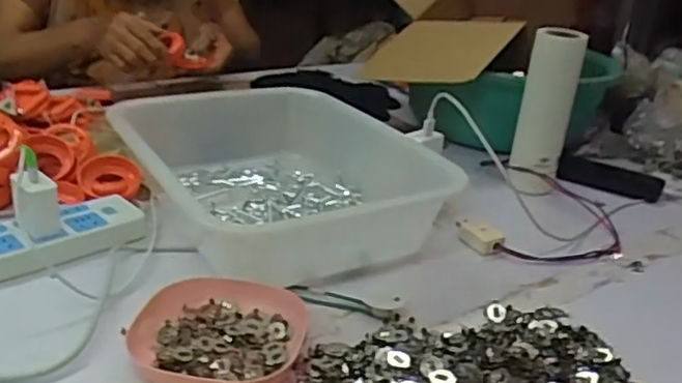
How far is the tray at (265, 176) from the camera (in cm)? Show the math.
Edges: (107, 109), (468, 180)
Physical span ~ 41.3 cm
Span in the image = sqrt((468 - 107)**2 + (180 - 109)**2) = 368 px
Focal length ~ 670 px
Distance from the camera = focal length * physical span / span in the image = 670 * 41.3 / 368 = 75.2 cm
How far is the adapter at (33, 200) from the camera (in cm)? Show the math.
Edges: (29, 169), (38, 239)
Physical span ~ 6.6 cm
Span in the image = sqrt((38 - 29)**2 + (239 - 169)**2) = 71 px
Distance from the camera = focal length * physical span / span in the image = 670 * 6.6 / 71 = 62.3 cm
